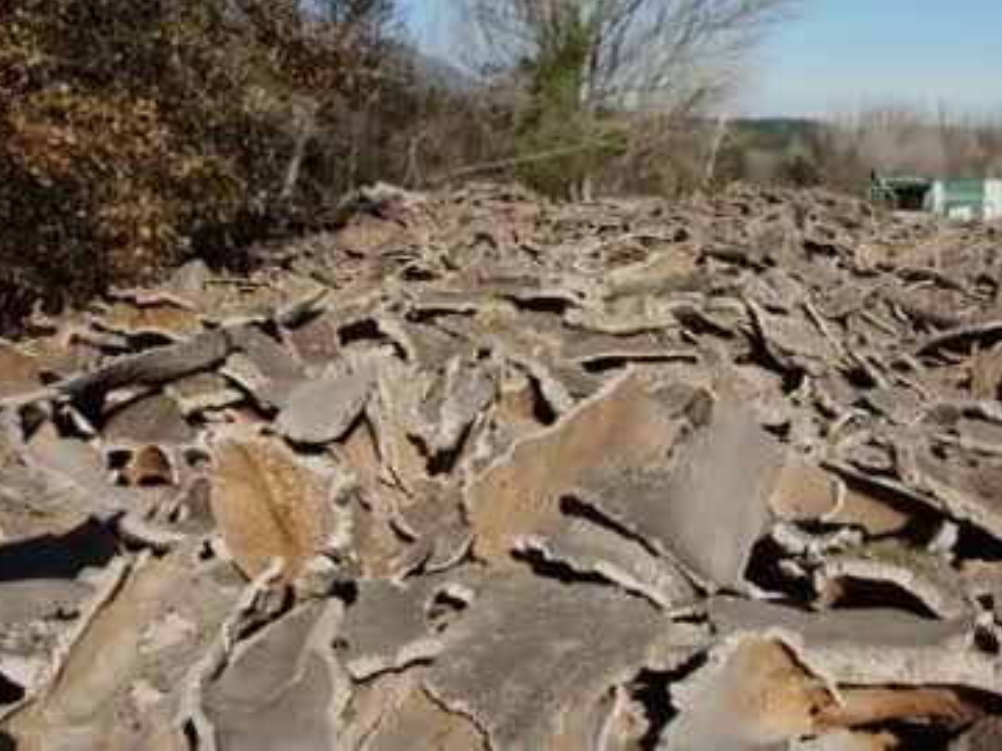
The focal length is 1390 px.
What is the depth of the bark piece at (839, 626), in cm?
195.5
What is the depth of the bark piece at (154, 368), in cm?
278.5
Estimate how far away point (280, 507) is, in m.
2.230
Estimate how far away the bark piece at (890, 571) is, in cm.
205.9
